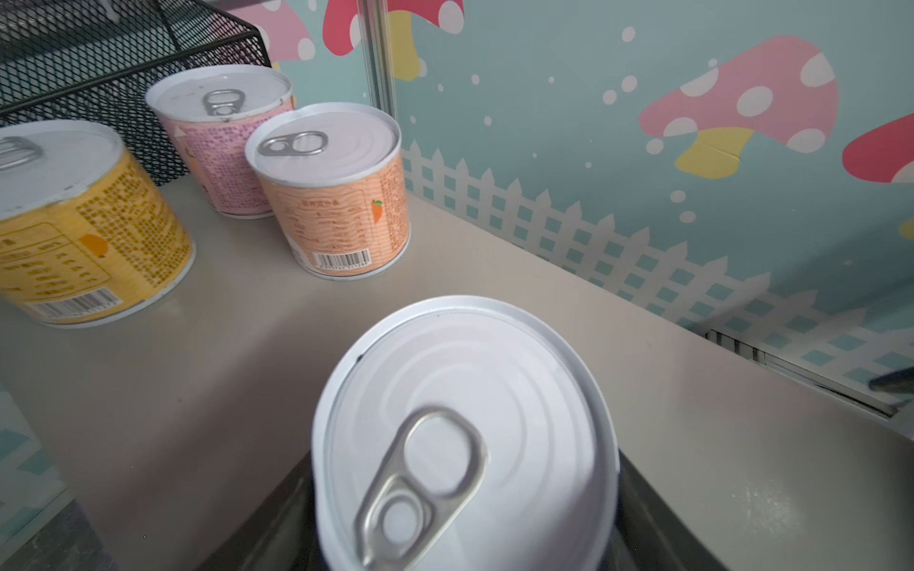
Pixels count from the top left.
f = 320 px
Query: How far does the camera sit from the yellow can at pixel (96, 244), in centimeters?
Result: Approx. 14.0 cm.
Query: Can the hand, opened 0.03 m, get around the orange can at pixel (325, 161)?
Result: No.
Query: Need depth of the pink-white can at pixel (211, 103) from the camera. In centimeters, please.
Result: Approx. 17.9 cm.
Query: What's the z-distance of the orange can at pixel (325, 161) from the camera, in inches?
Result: Approx. 6.0 in.
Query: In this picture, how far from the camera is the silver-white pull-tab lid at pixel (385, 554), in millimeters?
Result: Approx. 63 mm.
